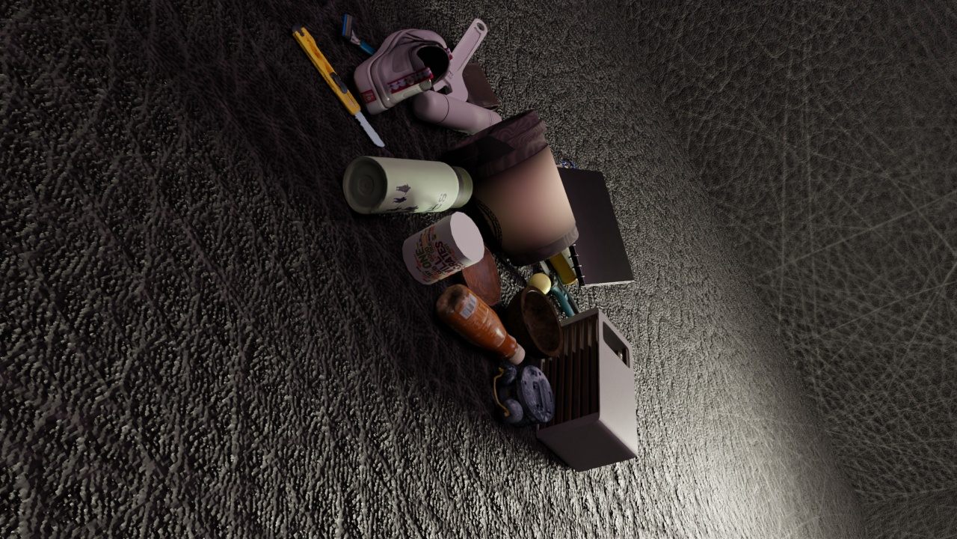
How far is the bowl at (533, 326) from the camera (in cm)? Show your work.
Edge pixels: (532, 286), (532, 356)
Real size across the view ≈ 11.5 cm
Apparent size = 356 − 286 = 70 px
Focal length ≈ 690 px
Distance from the camera = focal length × real size / apparent size = 690 × 11.5 / 70 = 113.4 cm
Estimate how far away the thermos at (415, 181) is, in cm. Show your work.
Edge pixels: (342, 185), (473, 185)
Real size across the view ≈ 18.8 cm
Apparent size = 473 − 342 = 131 px
Distance from the camera = focal length × real size / apparent size = 690 × 18.8 / 131 = 99.0 cm
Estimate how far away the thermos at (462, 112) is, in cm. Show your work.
Edge pixels: (414, 96), (498, 122)
Real size across the view ≈ 15.5 cm
Apparent size = √((498 − 414)² + (122 − 96)²) = 88 px
Distance from the camera = focal length × real size / apparent size = 690 × 15.5 / 88 = 121.5 cm
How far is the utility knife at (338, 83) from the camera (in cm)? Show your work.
Edge pixels: (294, 26), (382, 148)
Real size across the view ≈ 21.5 cm
Apparent size = √((382 − 294)² + (148 − 26)²) = 150 px
Distance from the camera = focal length × real size / apparent size = 690 × 21.5 / 150 = 98.9 cm
